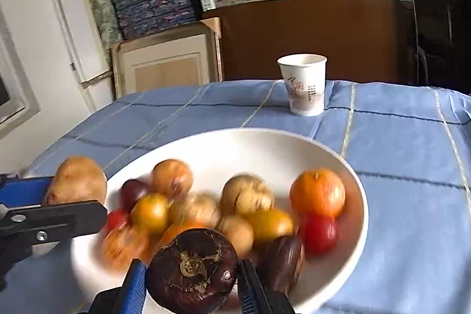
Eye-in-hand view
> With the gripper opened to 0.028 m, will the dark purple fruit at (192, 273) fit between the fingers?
No
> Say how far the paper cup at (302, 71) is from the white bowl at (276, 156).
0.152 m
